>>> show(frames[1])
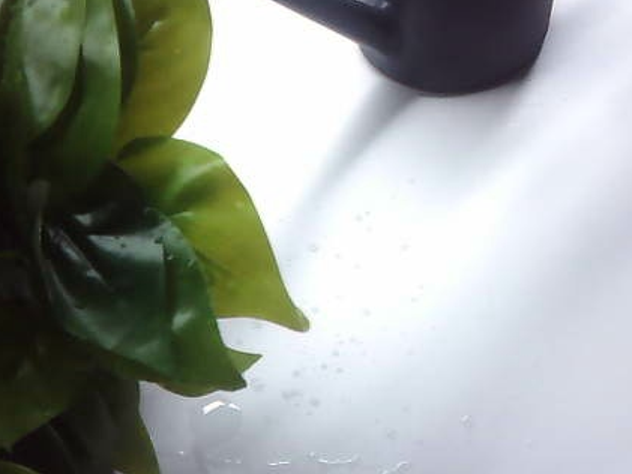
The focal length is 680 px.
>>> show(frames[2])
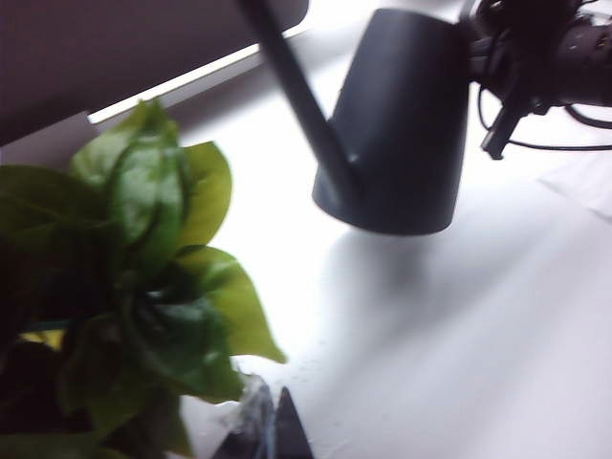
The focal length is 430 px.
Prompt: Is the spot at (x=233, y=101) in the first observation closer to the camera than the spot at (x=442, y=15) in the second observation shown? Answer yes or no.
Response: yes

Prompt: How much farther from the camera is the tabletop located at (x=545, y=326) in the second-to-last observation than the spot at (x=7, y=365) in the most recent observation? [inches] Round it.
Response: 9 in

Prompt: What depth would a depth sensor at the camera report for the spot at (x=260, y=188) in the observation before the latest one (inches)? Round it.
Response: approximately 18 in

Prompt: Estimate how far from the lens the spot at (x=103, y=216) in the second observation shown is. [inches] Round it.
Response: approximately 8 in

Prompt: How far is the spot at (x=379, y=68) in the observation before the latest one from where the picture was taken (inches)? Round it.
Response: approximately 20 in

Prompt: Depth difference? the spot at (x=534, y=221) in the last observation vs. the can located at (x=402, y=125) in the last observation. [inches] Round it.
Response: approximately 6 in

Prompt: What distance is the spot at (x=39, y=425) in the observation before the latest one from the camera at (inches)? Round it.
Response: approximately 7 in

